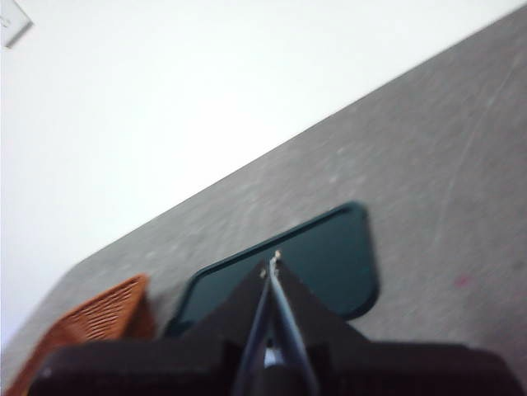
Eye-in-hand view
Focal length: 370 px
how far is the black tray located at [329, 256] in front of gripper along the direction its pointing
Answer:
0.228 meters from the fingertips.
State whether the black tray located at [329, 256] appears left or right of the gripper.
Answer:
I'd say right.
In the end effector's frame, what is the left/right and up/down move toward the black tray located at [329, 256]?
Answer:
Move 0.061 meters right and 0.122 meters down.
